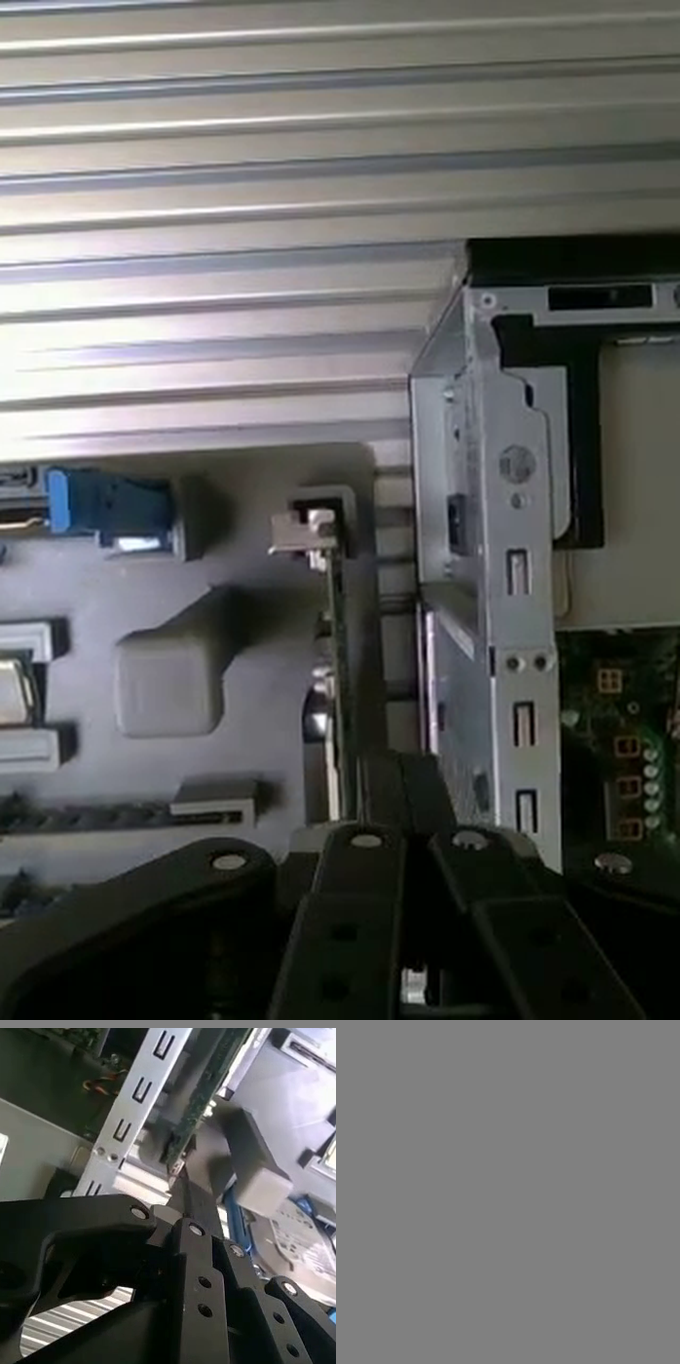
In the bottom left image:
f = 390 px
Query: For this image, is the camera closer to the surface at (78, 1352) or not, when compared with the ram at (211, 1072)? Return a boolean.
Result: True
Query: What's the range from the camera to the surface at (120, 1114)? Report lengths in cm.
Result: 18.6 centimeters.
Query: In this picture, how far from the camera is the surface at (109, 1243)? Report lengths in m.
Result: 0.103 meters.
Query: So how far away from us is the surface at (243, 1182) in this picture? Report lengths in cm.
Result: 23.6 centimeters.
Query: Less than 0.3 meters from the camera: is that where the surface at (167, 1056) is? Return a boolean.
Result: True
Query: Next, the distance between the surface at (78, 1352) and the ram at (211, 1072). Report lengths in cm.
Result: 25.7 centimeters.
